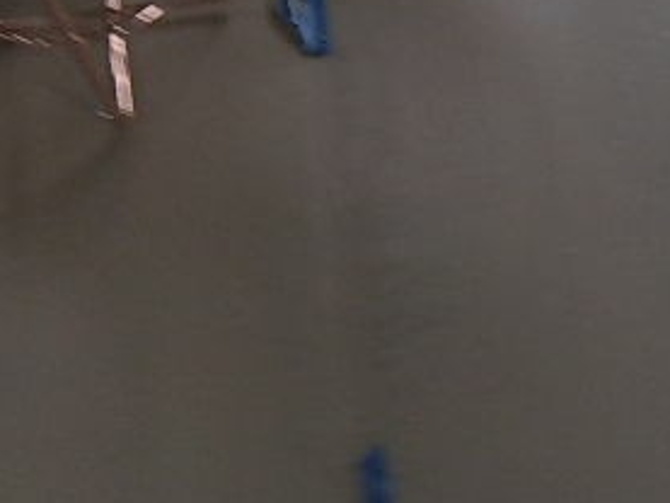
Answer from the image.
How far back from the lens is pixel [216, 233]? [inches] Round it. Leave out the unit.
15
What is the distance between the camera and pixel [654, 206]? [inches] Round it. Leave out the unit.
15
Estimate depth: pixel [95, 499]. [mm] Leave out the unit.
345
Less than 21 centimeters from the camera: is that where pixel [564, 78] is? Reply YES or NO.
NO
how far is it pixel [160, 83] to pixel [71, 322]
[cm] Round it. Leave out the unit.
9
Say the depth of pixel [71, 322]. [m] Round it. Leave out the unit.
0.36
